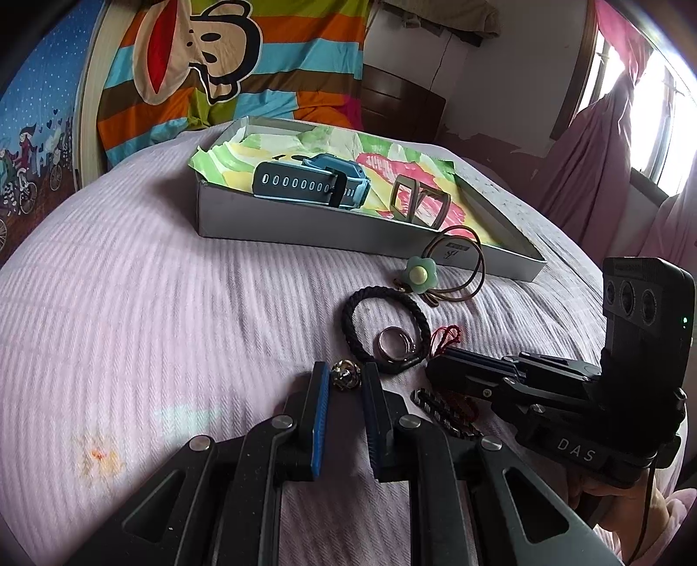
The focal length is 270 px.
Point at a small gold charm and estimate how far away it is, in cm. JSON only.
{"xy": [343, 375], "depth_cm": 11.0}
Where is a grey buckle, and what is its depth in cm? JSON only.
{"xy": [417, 200], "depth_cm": 16.8}
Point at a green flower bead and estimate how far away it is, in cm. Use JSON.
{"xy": [417, 274], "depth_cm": 16.4}
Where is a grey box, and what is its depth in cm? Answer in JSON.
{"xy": [304, 222], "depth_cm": 15.0}
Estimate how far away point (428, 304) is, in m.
0.169
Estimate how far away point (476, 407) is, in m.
0.126
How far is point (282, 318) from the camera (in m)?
0.117
